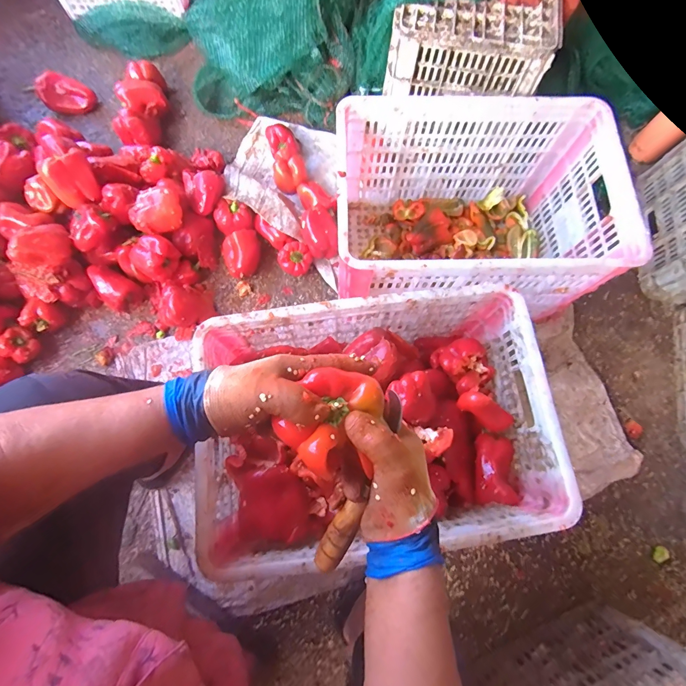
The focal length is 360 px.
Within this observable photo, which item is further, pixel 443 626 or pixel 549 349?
pixel 549 349

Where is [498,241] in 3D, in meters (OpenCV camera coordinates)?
(0.386, -0.252, 0.890)

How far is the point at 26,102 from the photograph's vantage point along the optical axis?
38.62 inches

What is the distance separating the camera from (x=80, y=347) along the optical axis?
2.642 ft

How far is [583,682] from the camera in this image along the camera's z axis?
1.759ft

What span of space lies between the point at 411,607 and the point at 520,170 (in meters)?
0.90

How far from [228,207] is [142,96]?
1.324ft

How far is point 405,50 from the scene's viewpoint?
0.76 meters

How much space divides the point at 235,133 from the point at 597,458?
3.899ft

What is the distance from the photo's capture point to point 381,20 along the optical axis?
0.79m

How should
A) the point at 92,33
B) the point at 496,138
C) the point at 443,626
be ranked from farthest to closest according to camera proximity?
the point at 92,33
the point at 496,138
the point at 443,626

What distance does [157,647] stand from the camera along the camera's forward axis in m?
0.23

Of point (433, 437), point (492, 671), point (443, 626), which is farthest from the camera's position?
point (492, 671)

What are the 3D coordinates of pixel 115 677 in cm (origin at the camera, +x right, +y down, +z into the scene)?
(-12.7, 18.6, 20.0)

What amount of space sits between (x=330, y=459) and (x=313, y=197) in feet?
2.29

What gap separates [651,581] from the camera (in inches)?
28.33

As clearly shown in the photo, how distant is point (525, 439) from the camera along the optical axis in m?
0.58

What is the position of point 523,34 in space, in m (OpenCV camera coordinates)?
(0.369, -0.631, 0.736)

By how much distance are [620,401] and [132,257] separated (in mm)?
1116

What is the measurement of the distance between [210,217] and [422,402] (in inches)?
25.69

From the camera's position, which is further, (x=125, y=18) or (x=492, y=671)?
(x=125, y=18)

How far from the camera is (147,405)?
0.29 m

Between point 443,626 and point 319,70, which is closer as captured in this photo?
point 443,626
